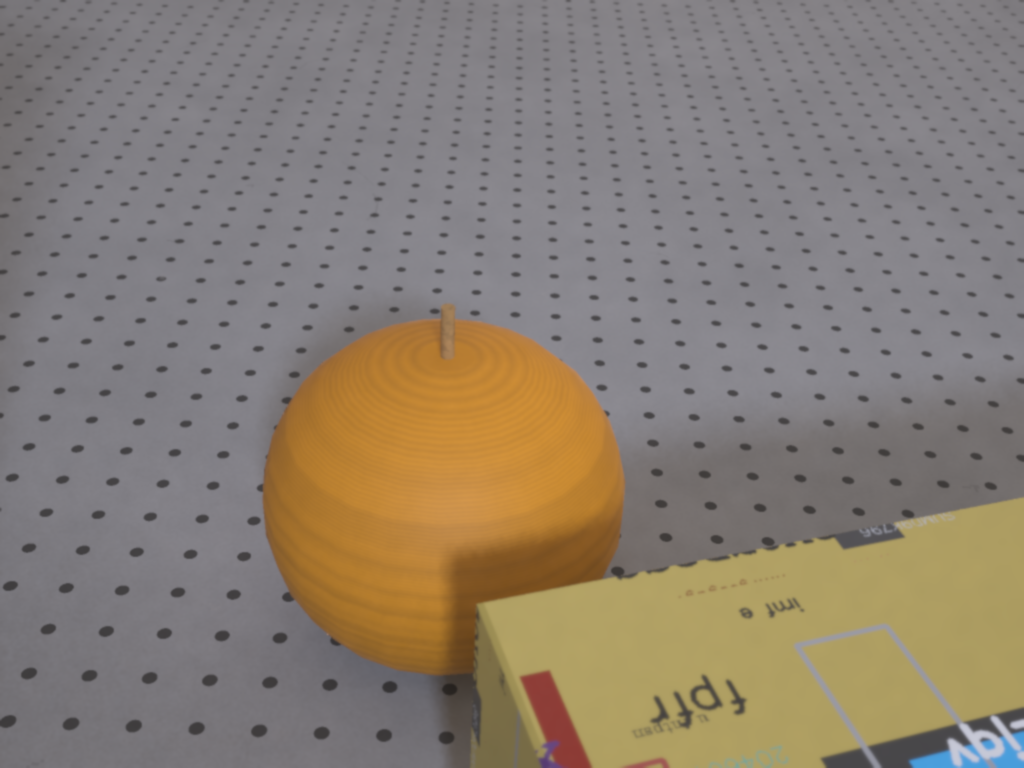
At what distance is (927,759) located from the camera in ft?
0.487

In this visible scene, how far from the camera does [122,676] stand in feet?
0.775

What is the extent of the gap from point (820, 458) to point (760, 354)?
47mm

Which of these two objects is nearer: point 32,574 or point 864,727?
point 864,727

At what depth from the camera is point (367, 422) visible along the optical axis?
0.683ft

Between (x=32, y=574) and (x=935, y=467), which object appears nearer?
(x=32, y=574)

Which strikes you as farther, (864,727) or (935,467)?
(935,467)

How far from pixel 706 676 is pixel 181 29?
0.456m

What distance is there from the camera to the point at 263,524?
274mm

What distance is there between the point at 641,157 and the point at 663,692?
315 mm

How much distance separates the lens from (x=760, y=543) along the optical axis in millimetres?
276

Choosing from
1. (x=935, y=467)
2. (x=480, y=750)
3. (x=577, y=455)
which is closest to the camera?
(x=480, y=750)

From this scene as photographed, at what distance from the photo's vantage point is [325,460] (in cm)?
20.9

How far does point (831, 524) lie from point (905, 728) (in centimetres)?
13.3

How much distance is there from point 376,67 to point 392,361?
31.8 cm

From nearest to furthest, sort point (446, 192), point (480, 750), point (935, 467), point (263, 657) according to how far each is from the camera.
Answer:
point (480, 750) → point (263, 657) → point (935, 467) → point (446, 192)

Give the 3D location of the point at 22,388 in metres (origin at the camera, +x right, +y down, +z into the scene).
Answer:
(-0.125, 0.001, 0.312)

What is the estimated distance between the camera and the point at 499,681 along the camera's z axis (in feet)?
0.527

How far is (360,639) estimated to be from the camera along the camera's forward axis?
216 mm

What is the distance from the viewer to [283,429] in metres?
0.223

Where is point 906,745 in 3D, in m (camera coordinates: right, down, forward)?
(0.048, 0.044, 0.150)

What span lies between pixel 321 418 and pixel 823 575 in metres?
0.090

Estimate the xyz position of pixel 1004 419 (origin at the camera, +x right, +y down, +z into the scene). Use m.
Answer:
(0.129, 0.009, 0.320)
